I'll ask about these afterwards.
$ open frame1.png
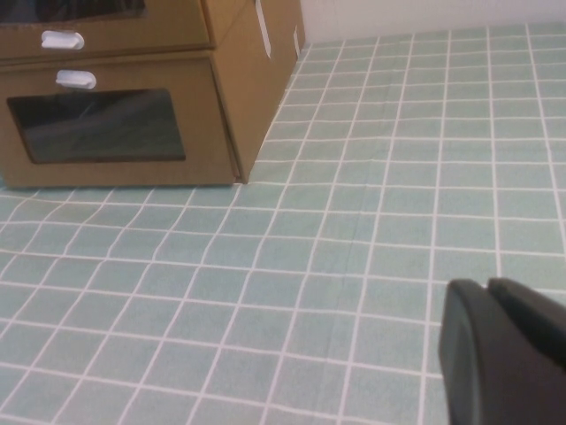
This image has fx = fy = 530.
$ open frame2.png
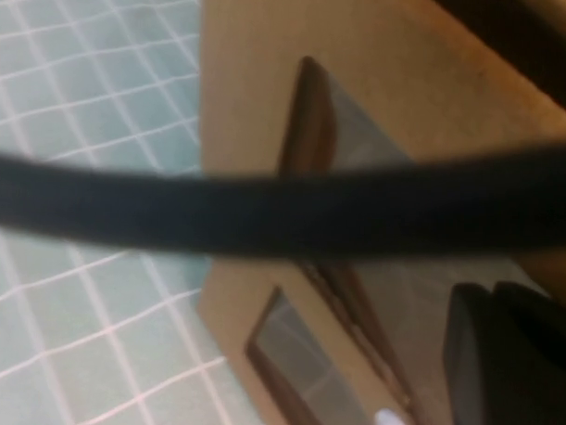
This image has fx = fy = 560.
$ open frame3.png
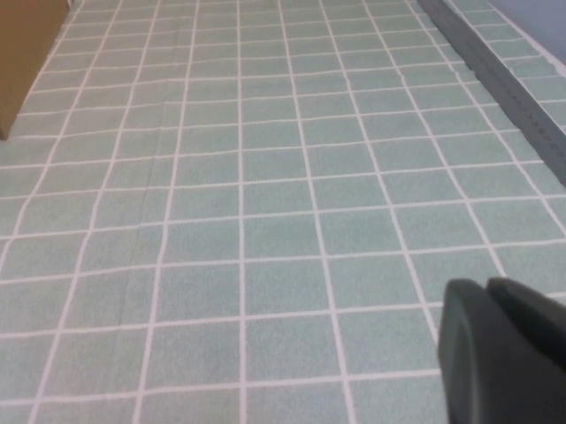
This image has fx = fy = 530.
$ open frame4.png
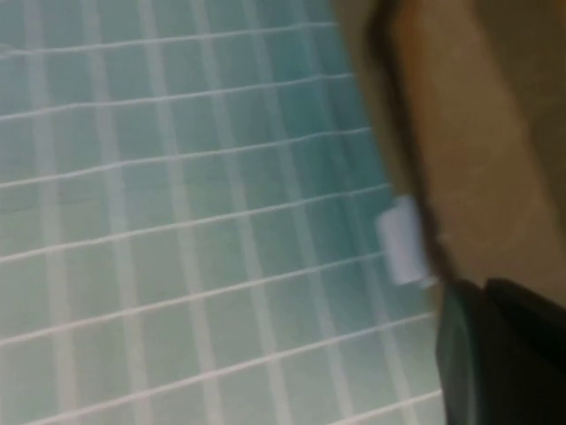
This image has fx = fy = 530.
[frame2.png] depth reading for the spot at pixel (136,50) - 49.2 cm.
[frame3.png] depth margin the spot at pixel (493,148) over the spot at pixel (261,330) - 11.5 cm.
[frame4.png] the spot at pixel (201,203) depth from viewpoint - 37.1 cm.
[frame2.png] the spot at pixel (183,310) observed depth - 36.0 cm.
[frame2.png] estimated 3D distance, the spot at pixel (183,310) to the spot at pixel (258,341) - 7.9 cm.
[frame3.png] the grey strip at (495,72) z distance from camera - 48.2 cm.
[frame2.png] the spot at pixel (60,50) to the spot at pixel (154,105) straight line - 9.8 cm.
